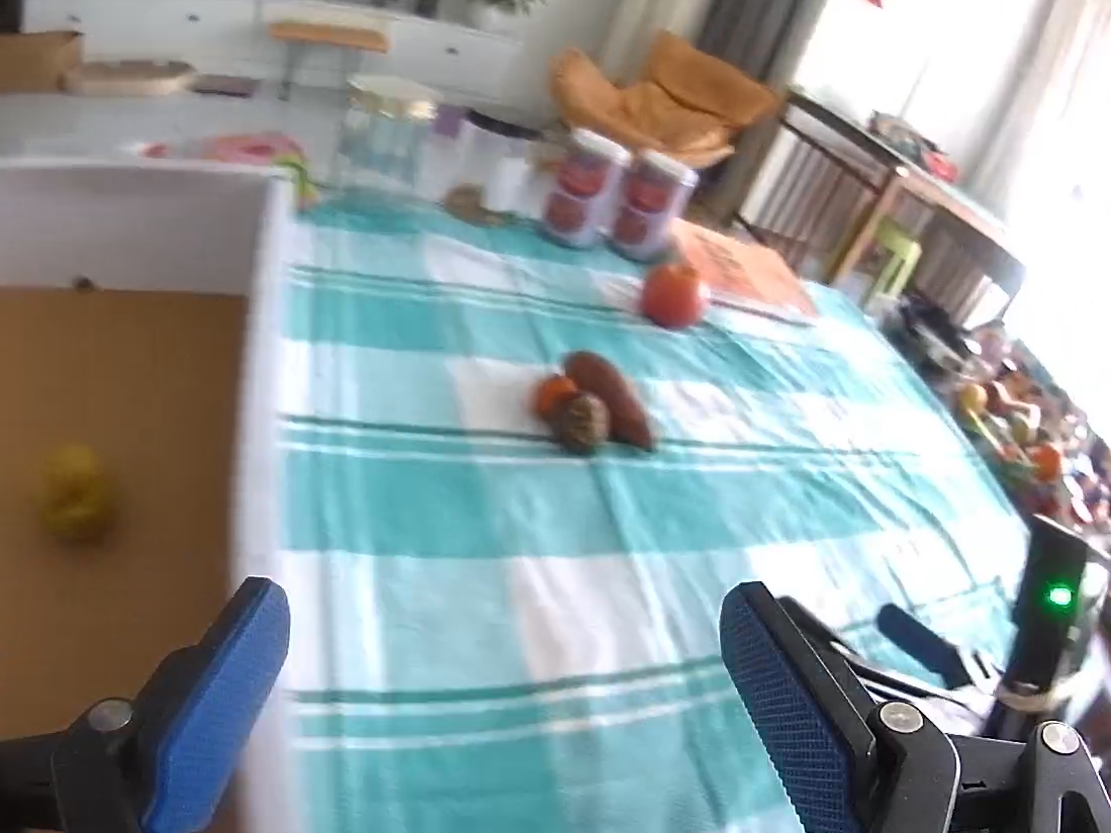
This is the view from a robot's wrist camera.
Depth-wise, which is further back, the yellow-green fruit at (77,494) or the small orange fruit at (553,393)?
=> the small orange fruit
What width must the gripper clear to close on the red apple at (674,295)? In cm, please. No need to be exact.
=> 6 centimetres
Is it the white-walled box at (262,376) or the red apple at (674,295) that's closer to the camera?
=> the white-walled box
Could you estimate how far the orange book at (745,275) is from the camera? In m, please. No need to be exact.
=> 0.71 metres
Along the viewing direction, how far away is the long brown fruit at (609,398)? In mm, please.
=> 435 millimetres
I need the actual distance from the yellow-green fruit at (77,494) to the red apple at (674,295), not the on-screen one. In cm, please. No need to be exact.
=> 52 centimetres
